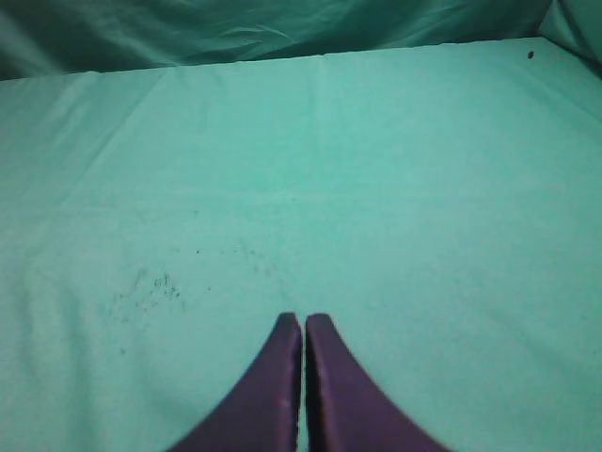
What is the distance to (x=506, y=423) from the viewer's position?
22.9 cm

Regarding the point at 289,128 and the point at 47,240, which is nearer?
the point at 47,240

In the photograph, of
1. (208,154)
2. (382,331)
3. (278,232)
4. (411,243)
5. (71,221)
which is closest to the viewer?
(382,331)

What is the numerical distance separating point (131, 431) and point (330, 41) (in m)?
0.59

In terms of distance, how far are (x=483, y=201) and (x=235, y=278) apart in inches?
7.91

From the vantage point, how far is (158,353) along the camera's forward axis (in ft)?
0.94

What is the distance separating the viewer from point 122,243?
1.237 feet

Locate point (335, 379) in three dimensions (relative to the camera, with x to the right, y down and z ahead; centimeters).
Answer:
(0.6, 3.1, 8.4)

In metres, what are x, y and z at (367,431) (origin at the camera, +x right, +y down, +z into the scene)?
(0.009, 0.032, 0.068)

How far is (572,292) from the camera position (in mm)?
285

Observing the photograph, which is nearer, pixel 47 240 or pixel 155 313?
pixel 155 313

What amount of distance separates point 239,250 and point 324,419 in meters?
0.28

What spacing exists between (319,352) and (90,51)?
2.601ft

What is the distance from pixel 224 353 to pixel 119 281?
0.369 feet

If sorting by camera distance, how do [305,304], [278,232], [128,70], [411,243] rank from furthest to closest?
[128,70], [278,232], [411,243], [305,304]

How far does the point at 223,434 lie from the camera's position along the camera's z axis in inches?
2.62

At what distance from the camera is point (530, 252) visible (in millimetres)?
316

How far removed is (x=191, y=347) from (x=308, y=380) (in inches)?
8.15

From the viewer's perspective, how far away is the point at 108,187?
0.45 m

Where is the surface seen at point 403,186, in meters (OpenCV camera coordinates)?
(0.086, -0.019, 0.392)

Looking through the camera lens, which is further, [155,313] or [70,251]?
[70,251]

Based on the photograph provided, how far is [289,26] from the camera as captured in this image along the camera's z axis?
68.9 centimetres

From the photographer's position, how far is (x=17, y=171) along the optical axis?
1.634ft
